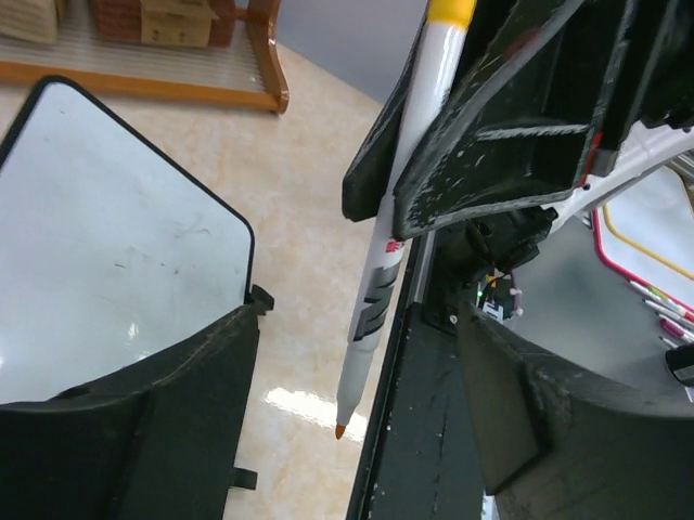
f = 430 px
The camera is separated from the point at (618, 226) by 78.6 cm.
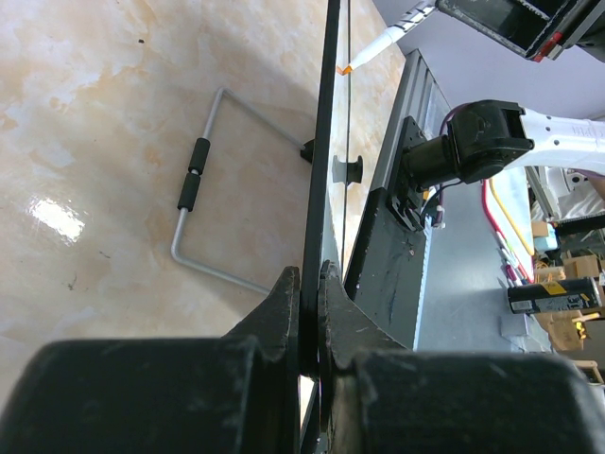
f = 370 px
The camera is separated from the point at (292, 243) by 32.4 cm.
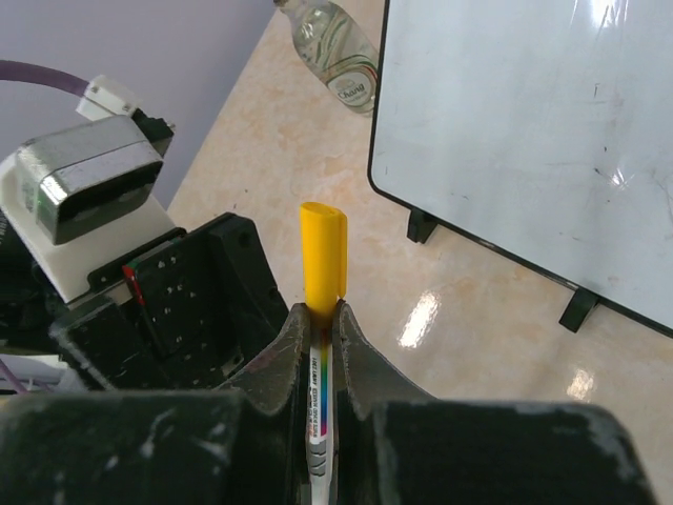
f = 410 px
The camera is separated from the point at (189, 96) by 72.8 cm.
